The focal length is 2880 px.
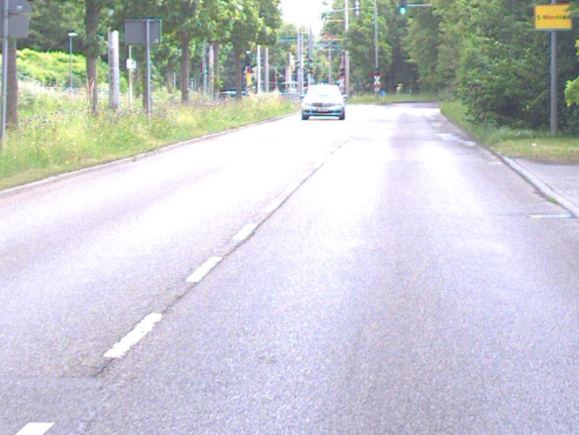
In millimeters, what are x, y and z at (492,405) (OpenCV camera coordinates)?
(977, 897, 13925)

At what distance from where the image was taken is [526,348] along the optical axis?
16.7 meters

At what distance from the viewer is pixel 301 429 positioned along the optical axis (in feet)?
42.5

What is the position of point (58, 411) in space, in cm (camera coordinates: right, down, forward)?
(-108, 90, 1357)

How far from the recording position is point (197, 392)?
47.9ft

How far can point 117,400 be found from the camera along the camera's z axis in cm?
1407

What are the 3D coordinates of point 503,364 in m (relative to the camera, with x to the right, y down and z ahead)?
(1.18, 0.80, 15.82)

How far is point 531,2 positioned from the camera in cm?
7359

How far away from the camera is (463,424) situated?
13.1 metres

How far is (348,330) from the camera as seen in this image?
706 inches

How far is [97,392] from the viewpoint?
47.4ft

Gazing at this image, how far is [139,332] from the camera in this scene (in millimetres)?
17761
